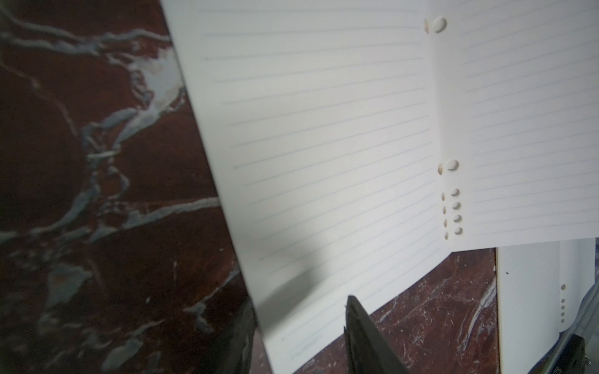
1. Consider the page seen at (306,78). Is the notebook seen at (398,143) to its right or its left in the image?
right
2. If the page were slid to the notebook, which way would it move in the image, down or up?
down
